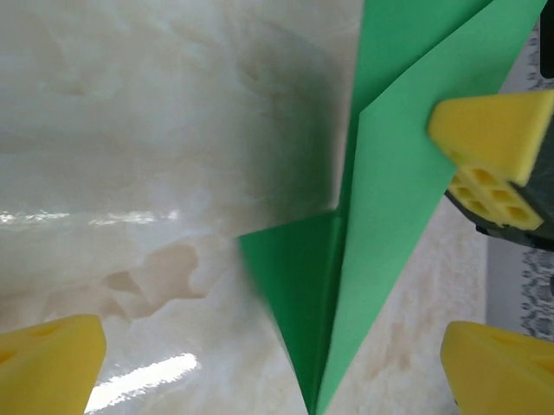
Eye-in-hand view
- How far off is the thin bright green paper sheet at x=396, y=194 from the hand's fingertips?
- 6.7 cm.
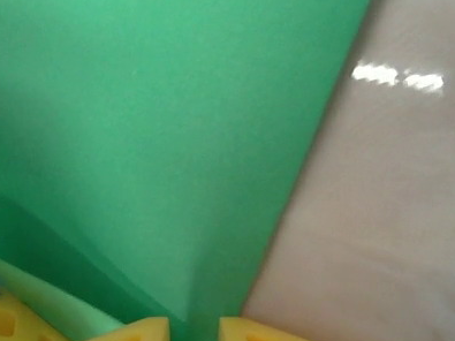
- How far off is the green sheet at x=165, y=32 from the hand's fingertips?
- 6.2 cm.
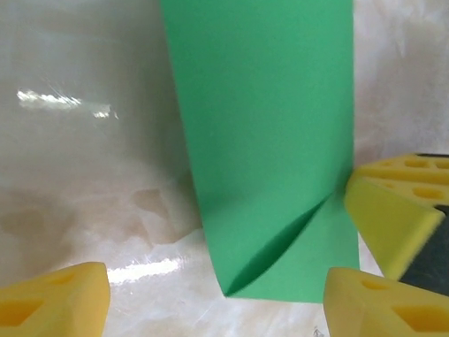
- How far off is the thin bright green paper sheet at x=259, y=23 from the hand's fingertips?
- 7.8 cm.
